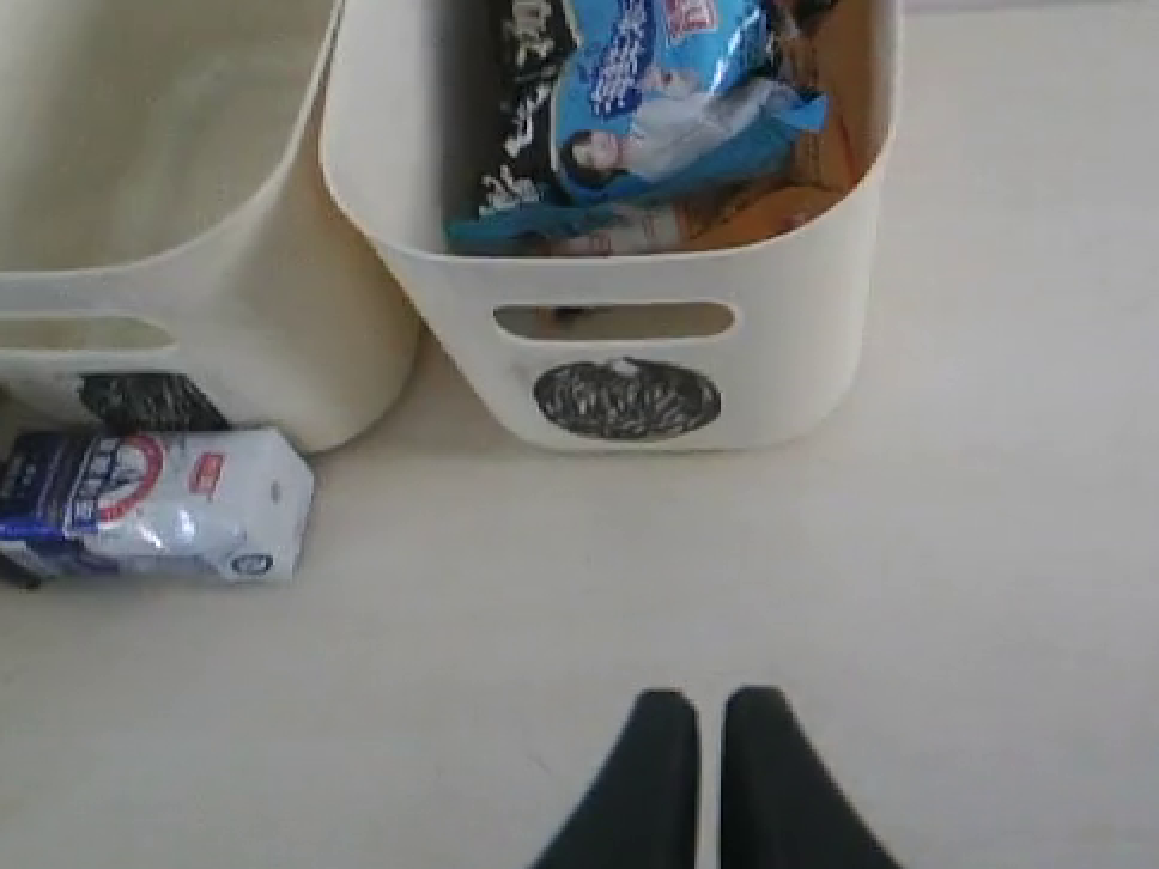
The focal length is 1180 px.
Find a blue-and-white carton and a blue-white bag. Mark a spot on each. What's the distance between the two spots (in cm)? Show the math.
Blue-and-white carton: pixel (149, 503), depth ≈ 43.0 cm
Blue-white bag: pixel (669, 56), depth ≈ 41.1 cm
Gap across the image ≈ 24.5 cm
Depth gap = 43.0 − 41.1 = 1.9 cm
Distance = √(gap across the image² + depth gap²) = √(24.5² + 1.9²) = 24.6 cm
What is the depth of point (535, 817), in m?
0.414
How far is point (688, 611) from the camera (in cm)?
44.2
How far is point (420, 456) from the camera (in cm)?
48.6
